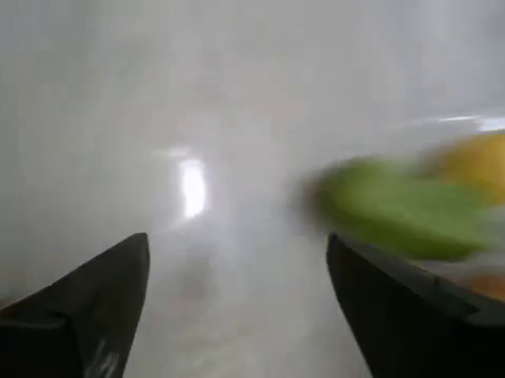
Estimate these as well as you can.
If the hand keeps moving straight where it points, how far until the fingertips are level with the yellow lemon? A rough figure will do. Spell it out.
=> eleven centimetres
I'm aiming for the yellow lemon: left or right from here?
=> right
